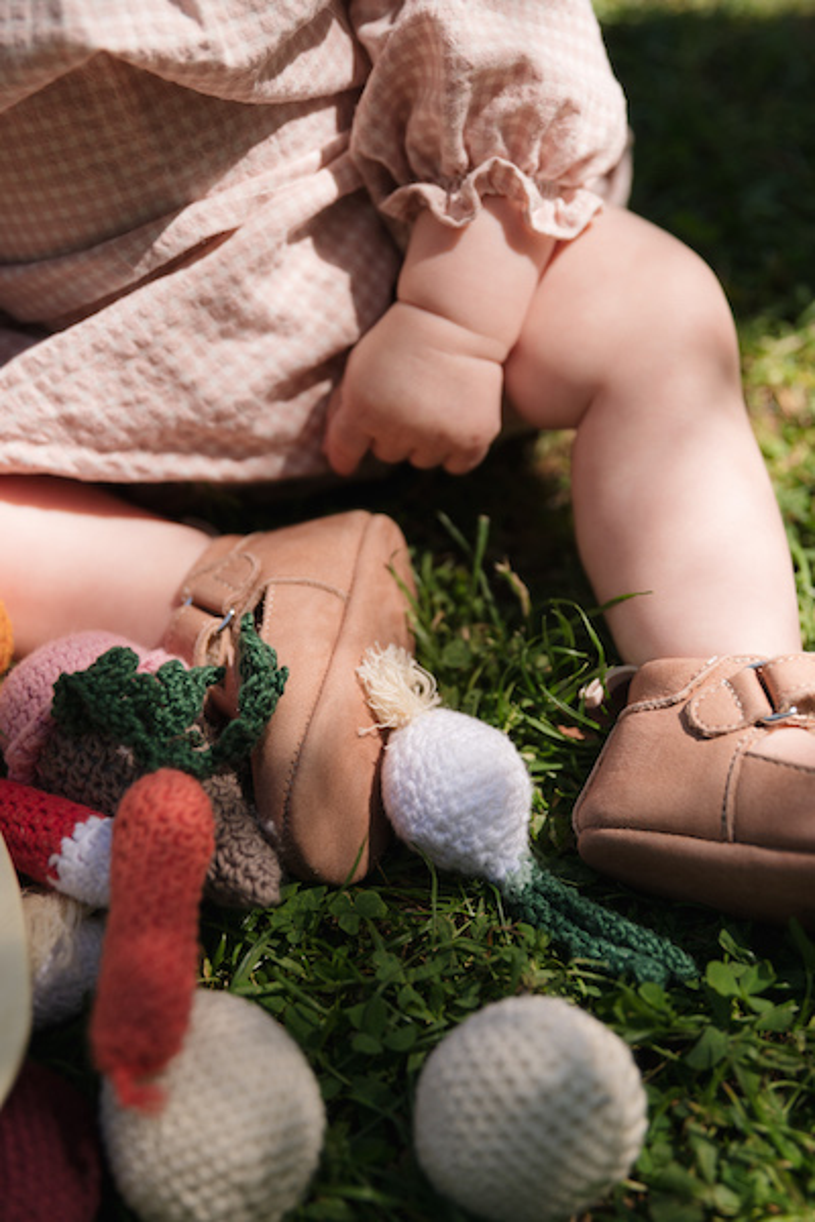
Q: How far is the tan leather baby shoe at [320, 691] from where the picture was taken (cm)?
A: 47.8 centimetres
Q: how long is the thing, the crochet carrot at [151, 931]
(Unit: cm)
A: 8.8 centimetres
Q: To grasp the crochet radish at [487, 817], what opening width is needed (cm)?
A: 3.7 centimetres
